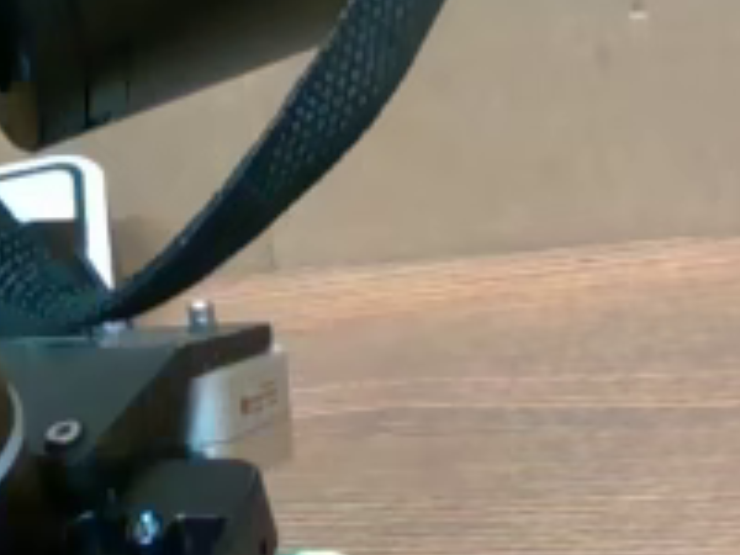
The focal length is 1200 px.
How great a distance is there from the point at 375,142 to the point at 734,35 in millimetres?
177

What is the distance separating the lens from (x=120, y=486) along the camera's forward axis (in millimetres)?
175

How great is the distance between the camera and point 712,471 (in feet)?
1.44

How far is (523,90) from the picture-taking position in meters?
0.60

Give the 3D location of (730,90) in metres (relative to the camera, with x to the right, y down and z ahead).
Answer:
(0.169, -0.088, 0.591)

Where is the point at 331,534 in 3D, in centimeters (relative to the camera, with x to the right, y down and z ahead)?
(-1.5, 9.3, 43.2)

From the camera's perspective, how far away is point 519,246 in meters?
0.64

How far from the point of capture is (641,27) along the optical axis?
58.4 centimetres

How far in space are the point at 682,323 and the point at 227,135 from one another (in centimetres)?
25.0

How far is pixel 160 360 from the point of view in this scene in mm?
195

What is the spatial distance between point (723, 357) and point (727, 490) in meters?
0.10

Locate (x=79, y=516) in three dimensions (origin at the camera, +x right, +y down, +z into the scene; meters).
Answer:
(-0.042, 0.034, 0.167)

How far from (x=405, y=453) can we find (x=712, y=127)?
0.795ft

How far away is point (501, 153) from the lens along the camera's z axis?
618mm

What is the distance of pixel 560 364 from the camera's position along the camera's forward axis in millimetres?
523

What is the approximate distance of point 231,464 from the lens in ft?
0.59
